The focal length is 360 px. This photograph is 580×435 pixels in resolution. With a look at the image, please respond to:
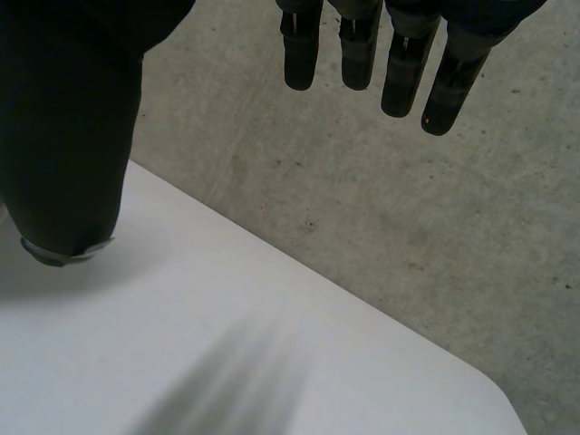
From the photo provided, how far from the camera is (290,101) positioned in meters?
0.673

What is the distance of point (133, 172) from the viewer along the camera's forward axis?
703 mm

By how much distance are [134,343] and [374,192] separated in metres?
0.480

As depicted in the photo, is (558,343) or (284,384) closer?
(284,384)

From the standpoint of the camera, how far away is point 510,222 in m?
0.606

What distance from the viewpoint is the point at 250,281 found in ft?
1.707

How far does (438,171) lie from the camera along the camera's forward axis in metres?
0.624

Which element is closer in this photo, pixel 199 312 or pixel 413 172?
pixel 199 312

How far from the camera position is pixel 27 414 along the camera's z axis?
0.218 meters

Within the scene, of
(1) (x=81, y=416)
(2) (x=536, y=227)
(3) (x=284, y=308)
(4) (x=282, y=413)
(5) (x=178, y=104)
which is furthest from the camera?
(5) (x=178, y=104)

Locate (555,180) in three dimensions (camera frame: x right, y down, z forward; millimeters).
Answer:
(441, -55, 580)

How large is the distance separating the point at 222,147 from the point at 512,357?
669 mm

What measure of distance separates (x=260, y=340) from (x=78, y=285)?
19.5 cm

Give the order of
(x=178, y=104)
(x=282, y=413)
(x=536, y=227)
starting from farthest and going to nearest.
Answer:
(x=178, y=104)
(x=536, y=227)
(x=282, y=413)

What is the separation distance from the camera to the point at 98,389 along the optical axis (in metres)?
0.254

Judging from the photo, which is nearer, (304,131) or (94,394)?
(94,394)

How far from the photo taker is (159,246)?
48.1cm

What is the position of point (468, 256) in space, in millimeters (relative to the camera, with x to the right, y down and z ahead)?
(322, 75, 631)

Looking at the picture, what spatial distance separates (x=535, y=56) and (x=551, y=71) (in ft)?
0.112

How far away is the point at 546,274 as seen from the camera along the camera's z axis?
60.3 cm

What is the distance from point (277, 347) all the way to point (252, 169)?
1.289 ft

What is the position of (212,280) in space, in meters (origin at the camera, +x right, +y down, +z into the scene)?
(-0.097, 0.086, 0.469)

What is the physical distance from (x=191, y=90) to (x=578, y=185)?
0.711 metres
